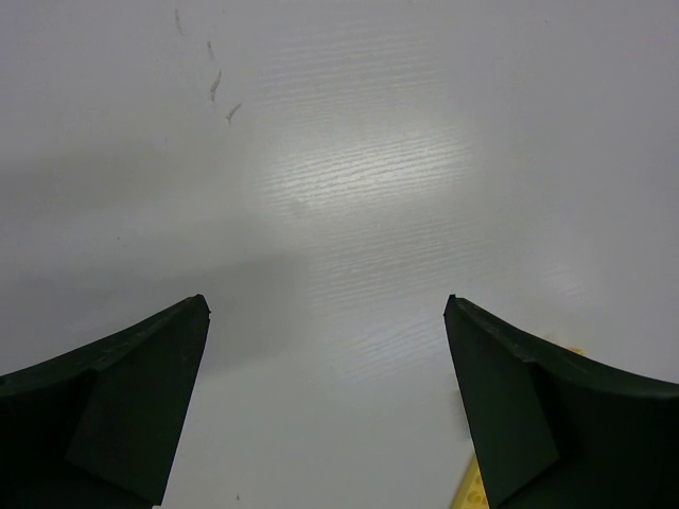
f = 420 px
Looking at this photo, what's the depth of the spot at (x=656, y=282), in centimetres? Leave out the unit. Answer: 38
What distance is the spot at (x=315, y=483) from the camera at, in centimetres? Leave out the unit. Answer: 30
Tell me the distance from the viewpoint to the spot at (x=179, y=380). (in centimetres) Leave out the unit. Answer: 12
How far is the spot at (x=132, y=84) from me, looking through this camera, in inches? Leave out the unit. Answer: 9
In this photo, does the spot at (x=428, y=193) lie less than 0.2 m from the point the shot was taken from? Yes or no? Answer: no
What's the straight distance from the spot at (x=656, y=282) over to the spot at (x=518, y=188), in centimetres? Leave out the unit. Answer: 18
